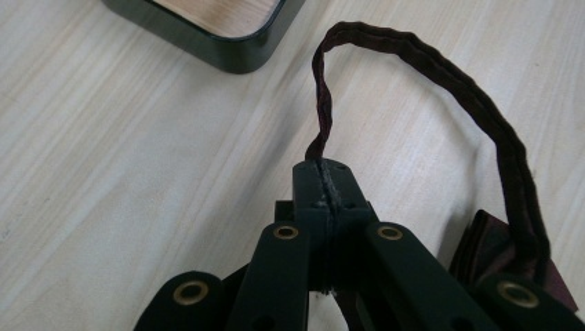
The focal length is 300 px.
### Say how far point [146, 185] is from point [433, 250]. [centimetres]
Around 13.8 cm.

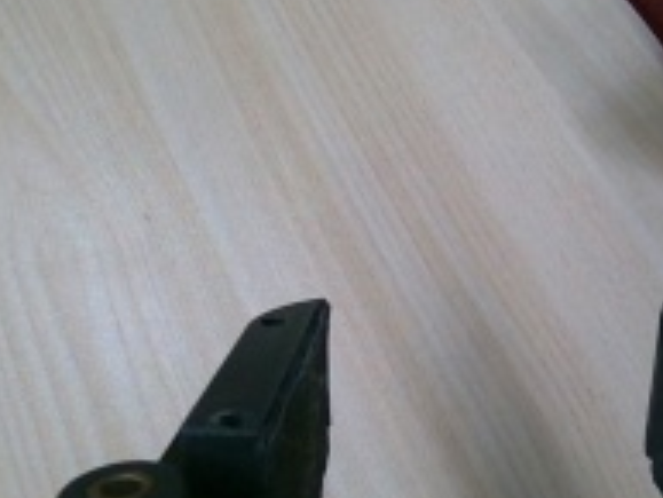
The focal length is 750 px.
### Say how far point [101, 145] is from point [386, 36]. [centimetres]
Around 7.2 cm.

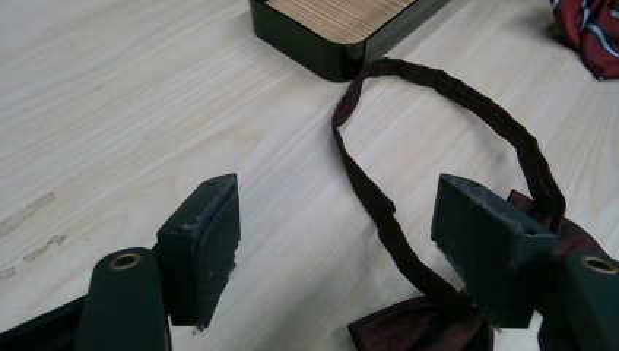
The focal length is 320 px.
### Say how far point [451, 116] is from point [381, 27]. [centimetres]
Around 7.3 cm.

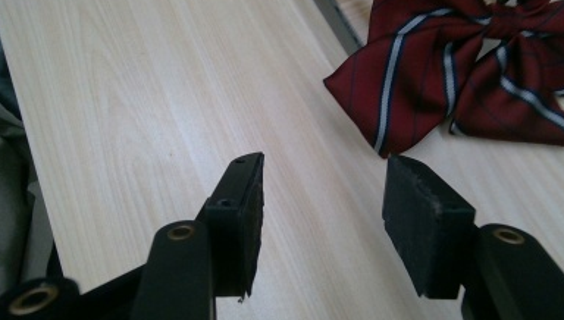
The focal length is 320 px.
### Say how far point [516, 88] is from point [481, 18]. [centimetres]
Around 4.7 cm.

